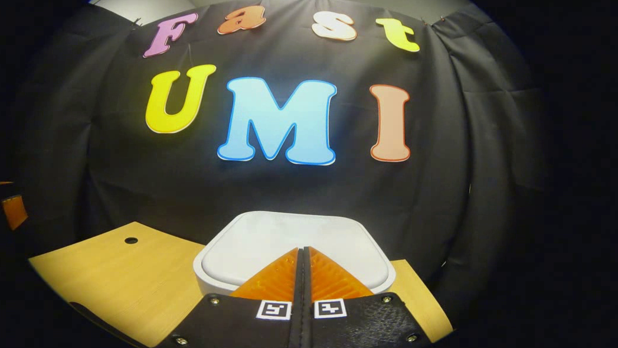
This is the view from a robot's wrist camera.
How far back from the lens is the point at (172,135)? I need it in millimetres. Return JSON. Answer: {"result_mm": 510}
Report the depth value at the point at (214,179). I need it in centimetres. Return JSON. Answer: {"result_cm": 53.7}
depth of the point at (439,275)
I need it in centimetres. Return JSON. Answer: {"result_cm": 60.0}
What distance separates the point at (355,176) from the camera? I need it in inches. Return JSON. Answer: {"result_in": 22.4}
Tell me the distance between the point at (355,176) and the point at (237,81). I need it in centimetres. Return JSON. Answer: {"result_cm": 51.5}
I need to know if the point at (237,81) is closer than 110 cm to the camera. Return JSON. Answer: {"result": true}
